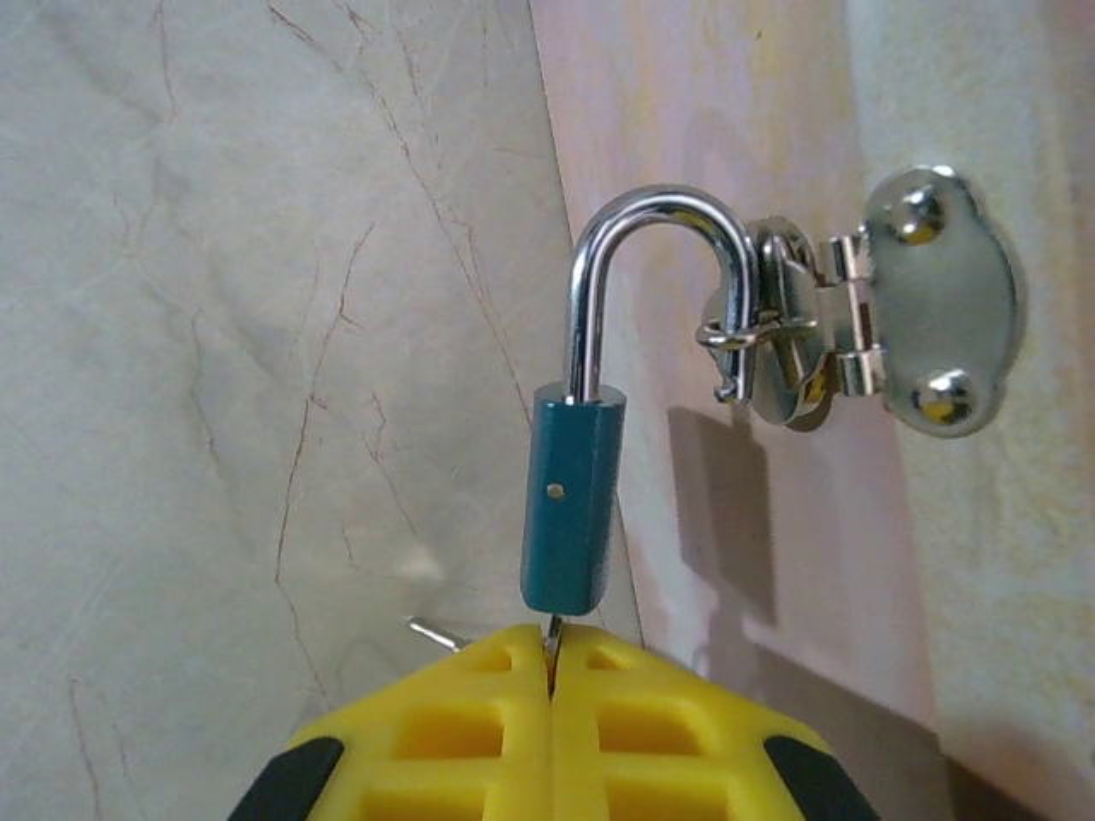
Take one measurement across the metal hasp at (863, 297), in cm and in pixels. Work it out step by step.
True size ≈ 2.1 cm
Edge pixels: (759, 291), (1020, 306)
Size in pixels = sqrt((1020 - 759)^2 + (306 - 291)^2) = 261 px
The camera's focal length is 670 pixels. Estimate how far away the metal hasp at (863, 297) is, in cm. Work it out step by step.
Distance = focal length * true size / size in pixels = 670 * 2.1 / 261 = 5.4 cm
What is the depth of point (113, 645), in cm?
10.1
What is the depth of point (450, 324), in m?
0.12
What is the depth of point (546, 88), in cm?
12.3
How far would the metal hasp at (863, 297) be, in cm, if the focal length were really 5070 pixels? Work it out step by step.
Distance = focal length * true size / size in pixels = 5070 * 2.1 / 261 = 40.8 cm
